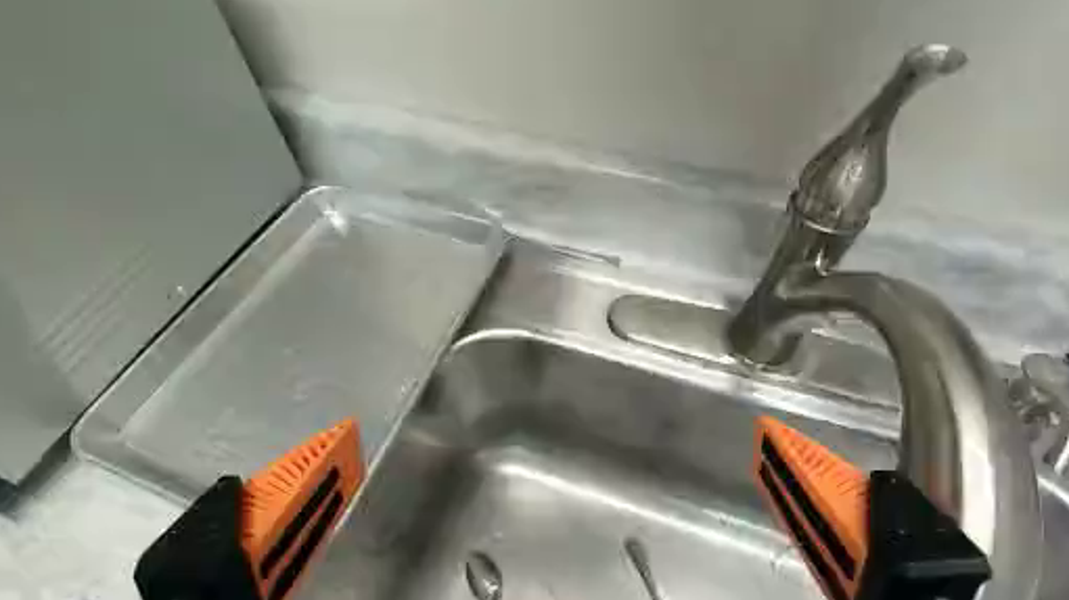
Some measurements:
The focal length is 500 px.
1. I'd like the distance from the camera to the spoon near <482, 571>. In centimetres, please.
51.1 cm
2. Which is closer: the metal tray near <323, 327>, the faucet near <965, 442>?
the faucet
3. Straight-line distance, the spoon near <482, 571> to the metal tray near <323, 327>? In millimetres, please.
294 mm
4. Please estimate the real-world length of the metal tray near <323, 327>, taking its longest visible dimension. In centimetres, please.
33.0 cm
